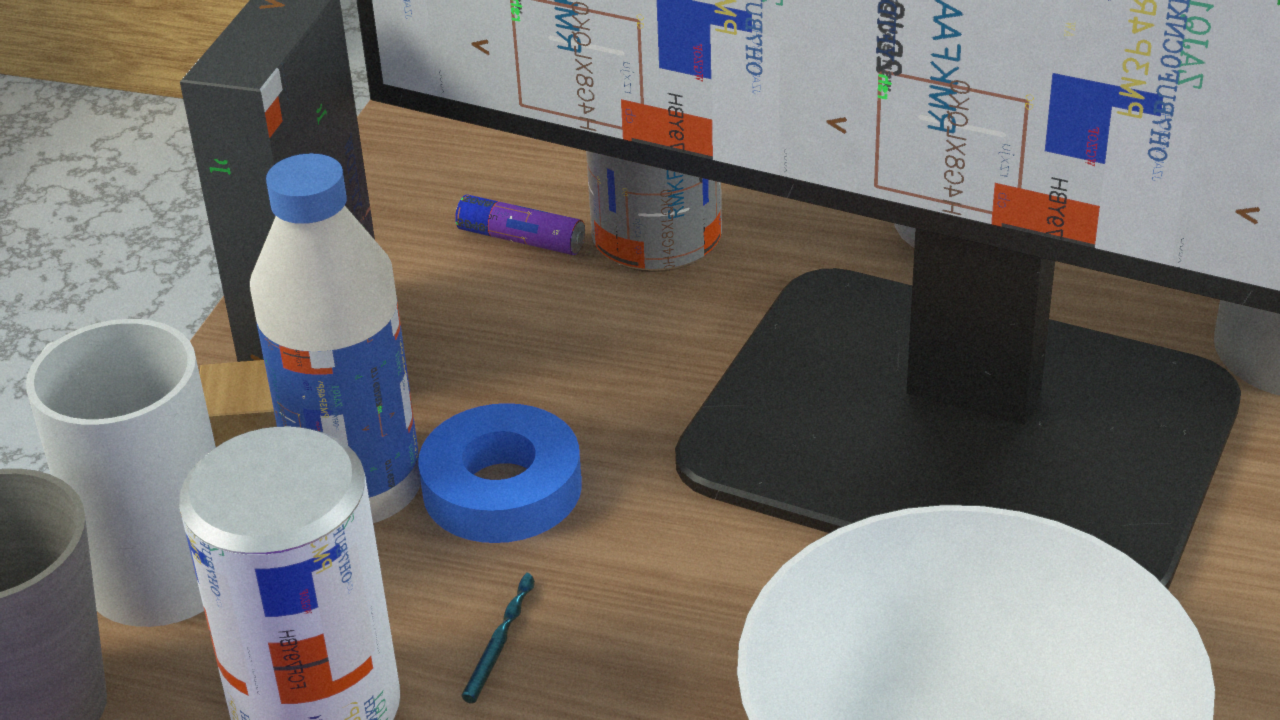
Seen from the camera, the can at <291, 578> lies at a depth of 72.4cm.
From the lens, the bottle at <335, 329> is about 82.8cm away.
In this photo, of the battery at <520, 224> and the surface at <258, 320>, the one closer to the camera is the surface at <258, 320>.
